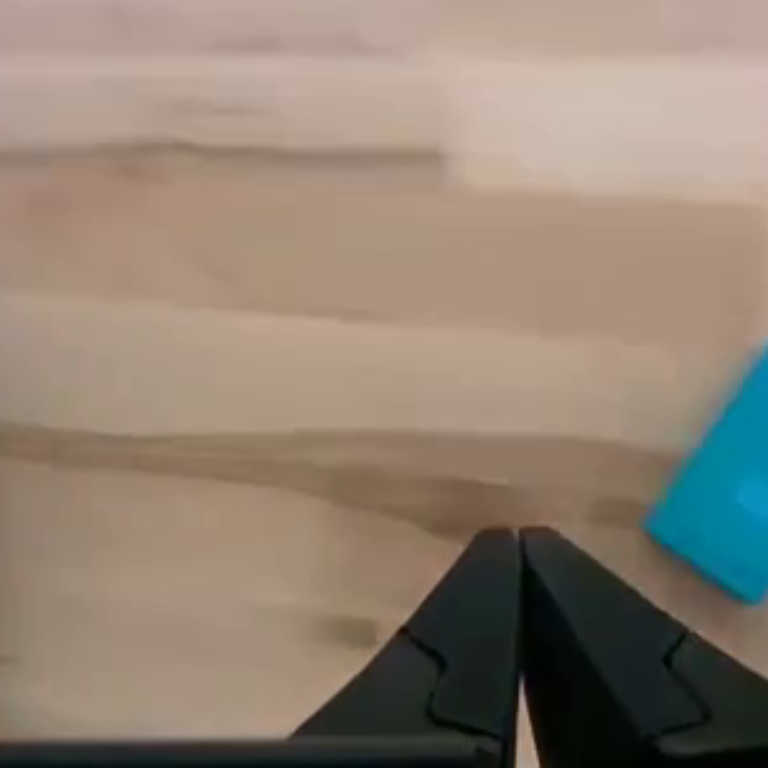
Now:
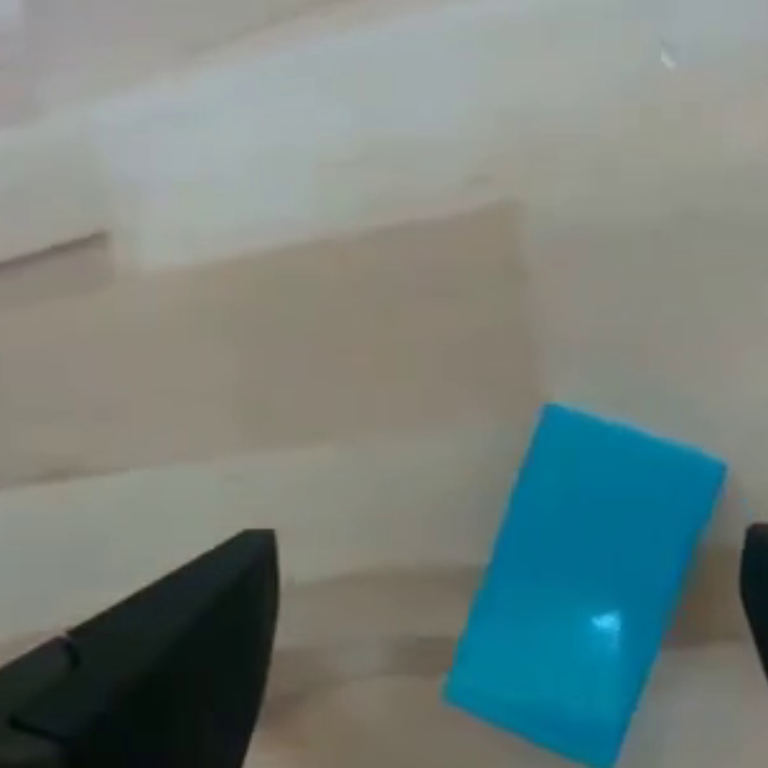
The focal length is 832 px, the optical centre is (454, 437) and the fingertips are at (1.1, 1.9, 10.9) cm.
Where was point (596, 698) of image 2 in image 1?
[766, 552]
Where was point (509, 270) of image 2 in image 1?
[750, 249]
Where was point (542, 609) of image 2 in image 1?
[735, 481]
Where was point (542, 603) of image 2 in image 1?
[736, 477]
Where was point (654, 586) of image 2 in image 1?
out of view
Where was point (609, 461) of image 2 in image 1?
out of view
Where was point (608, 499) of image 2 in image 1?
out of view
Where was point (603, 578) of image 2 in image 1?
out of view
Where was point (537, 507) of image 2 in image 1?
[748, 408]
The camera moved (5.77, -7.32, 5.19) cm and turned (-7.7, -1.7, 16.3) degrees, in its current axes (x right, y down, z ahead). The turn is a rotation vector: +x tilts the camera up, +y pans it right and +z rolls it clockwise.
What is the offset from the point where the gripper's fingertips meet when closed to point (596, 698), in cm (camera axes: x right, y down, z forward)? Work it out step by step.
In image 1: (766, 552)
Lens distortion: small
With the camera's turn undone = (766, 552) rotated by (7.7, 1.7, -16.3) degrees = (798, 345)
Parallax in y = 345 - 698 = -353 px
Pixels from centre = 345 - 437 = -92 px
Depth = (focal length * move down - pixels from centre * move ahead) / parallax = (832 * (-7.32) - (-92) * 5.19) / (-353) = (-6090.24 - (-477.48)) / (-353) = -5612.76 / (-353) = 15.9 cm
Right of the camera = (x - centre x) * depth / focal length = (596 - 454) * 15.9 / 832 = 2.7 cm
Down from the camera = (y - centre y) * depth / focal length = (698 - 437) * 15.9 / 832 = 5.0 cm
Offset = (right, down, depth) - fingertips = (2.7, 5.0, 15.9) - (1.1, 1.9, 10.9) = (1.6, 3.1, 5.0) cm
Would the fingertips close on that exact spot? no
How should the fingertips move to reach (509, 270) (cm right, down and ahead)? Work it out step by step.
In image 1: (750, 249)
Lens distortion: small
With the camera's turn undone = (750, 249) rotated by (7.7, 1.7, -16.3) degrees = (708, 41)
Parallax in y = 41 - 270 = -229 px
Pixels from centre = 41 - 437 = -396 px
Depth = (focal length * move down - pixels from centre * move ahead) / parallax = (832 * (-7.32) - (-396) * 5.19) / (-229) = (-6090.24 - (-2055.24)) / (-229) = -4035 / (-229) = 17.6 cm
Right of the camera = (x - centre x) * depth / focal length = (509 - 454) * 17.6 / 832 = 1.2 cm
Down from the camera = (y - centre y) * depth / focal length = (270 - 437) * 17.6 / 832 = -3.5 cm
Offset = (right, down, depth) - fingertips = (1.2, -3.5, 17.6) - (1.1, 1.9, 10.9) = (0.1, -5.4, 6.7) cm
Would the fingertips close on that exact spot? no
